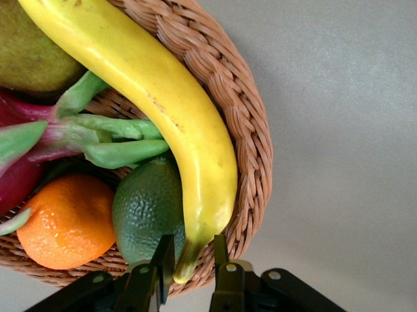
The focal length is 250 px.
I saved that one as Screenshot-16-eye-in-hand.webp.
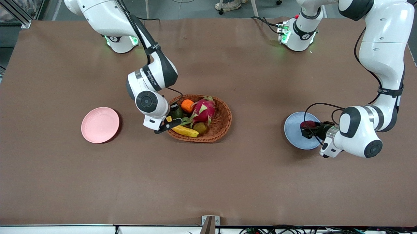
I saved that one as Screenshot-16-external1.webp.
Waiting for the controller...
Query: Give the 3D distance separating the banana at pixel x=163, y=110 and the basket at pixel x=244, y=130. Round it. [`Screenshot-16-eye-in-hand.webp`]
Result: Around 5 centimetres
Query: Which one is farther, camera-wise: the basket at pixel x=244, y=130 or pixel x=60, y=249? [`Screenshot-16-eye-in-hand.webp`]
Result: Pixel x=60, y=249
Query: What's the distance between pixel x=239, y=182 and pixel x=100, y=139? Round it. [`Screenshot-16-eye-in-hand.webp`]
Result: Around 10 centimetres
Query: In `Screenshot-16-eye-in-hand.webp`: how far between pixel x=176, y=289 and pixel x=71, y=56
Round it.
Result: Around 18 centimetres
